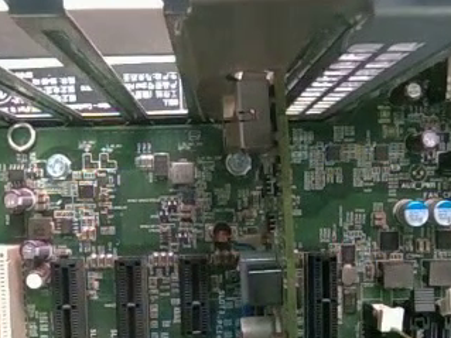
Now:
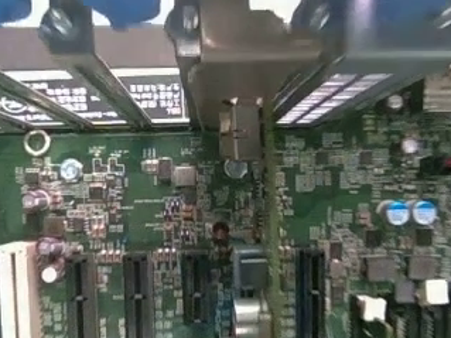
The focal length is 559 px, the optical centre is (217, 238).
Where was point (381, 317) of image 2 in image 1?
[398, 328]
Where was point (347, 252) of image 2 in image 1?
[360, 256]
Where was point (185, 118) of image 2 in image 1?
[184, 109]
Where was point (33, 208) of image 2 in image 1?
[17, 208]
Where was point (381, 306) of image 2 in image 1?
[398, 315]
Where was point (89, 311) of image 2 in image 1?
[78, 321]
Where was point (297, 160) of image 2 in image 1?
[306, 155]
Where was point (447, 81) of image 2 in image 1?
out of view
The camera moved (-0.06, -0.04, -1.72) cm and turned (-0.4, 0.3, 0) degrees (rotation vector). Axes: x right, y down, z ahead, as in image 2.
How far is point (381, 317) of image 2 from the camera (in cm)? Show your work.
Match in image 1: (398, 328)
Lens distortion: small
Corrected for the turn = (398, 328) rotated by (0.4, -0.3, 0) degrees = (395, 324)
Disparity in x = 395 - 381 = 14 px
Pixels from centre = 395 - 217 = 178 px
Depth = (focal length · move right - pixels from centre · move ahead) / disparity = (559 · (-0.06) - 178 · (-1.72)) / 14 = (-33.54 - (-306.16)) / 14 = 272.62 / 14 = 19.5 cm
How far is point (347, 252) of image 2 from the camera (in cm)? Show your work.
Match in image 1: (360, 256)
Lens distortion: small
Corrected for the turn = (360, 256) rotated by (0.4, -0.3, 0) degrees = (357, 252)
Disparity in x = 357 - 347 = 10 px
Pixels from centre = 357 - 217 = 140 px
Depth = (focal length · move right - pixels from centre · move ahead) / disparity = (559 · (-0.06) - 140 · (-1.72)) / 10 = (-33.54 - (-240.8)) / 10 = 207.26 / 10 = 20.7 cm
